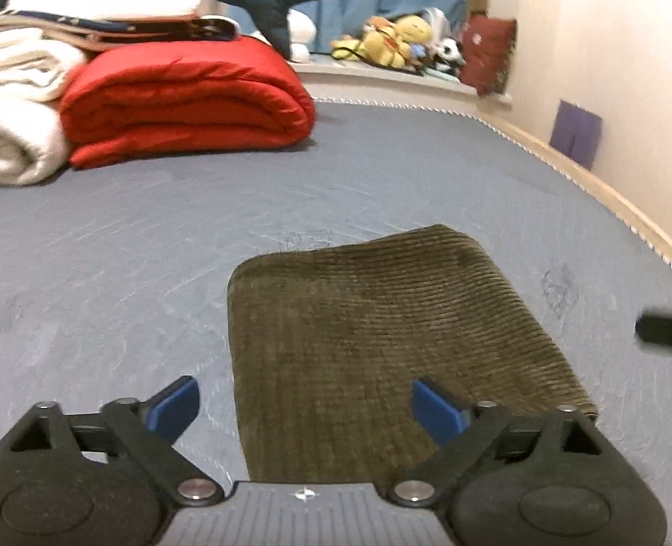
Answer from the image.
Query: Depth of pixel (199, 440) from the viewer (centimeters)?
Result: It's roughly 23.0 centimeters from the lens.
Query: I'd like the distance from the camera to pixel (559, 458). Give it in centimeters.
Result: 6.3 centimeters.
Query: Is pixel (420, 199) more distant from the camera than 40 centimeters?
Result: Yes.
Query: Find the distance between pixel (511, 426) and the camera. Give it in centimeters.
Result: I'd say 8.4 centimeters.
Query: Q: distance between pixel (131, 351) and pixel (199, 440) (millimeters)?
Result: Close to 117 millimeters.
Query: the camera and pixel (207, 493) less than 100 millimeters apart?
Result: Yes.
